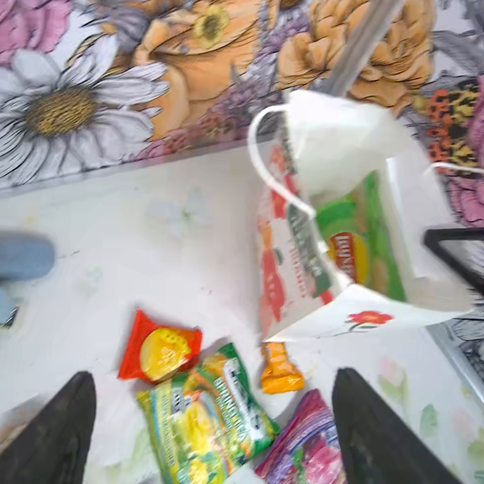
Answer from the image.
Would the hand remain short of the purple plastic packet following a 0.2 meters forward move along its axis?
No.
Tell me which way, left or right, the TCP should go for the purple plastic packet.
Measured against the claw, the purple plastic packet lies right.
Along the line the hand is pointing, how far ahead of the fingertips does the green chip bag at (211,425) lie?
Looking down the gripper's axis, the fingertips are behind the green chip bag at (211,425) by 0.191 meters.
